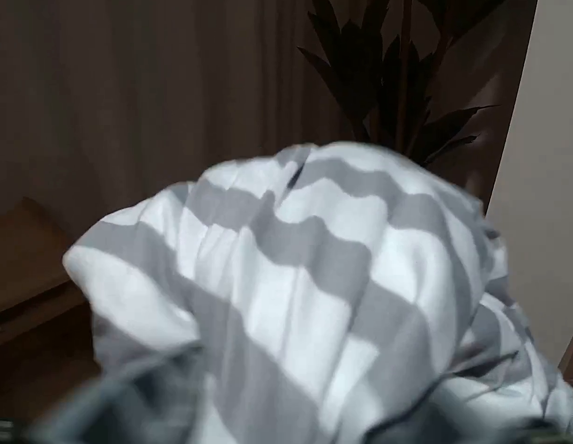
Find the real distance, not the image one, between pixel column 360, row 129 and pixel column 391, row 106. (in mm)
Answer:
107 millimeters
Could you estimate how far pixel column 360, row 129 is from the camera? (in mm)
Answer:
1178 millimeters
What's the length of the vector from pixel column 98, row 61 to pixel column 485, row 63? (in mm)
Answer:
1023 millimeters
Tell me how far into the scene pixel column 546, row 14 sits, measured from the camera. (in mm)
Answer:
609 millimeters
Please compute the straight-line distance between pixel column 15, row 210 and pixel column 540, row 279. (in mm)
Answer:
1036 millimeters
Need depth of pixel column 98, row 61 from the camera. (in mm)
Answer:
841 millimeters
2200 millimeters: is pixel column 15, row 210 farther than that from the camera? (yes/no)
Answer:
No
Verify: pixel column 540, row 279 has smaller depth from the camera than pixel column 391, row 106. (yes/no)
Answer:
Yes
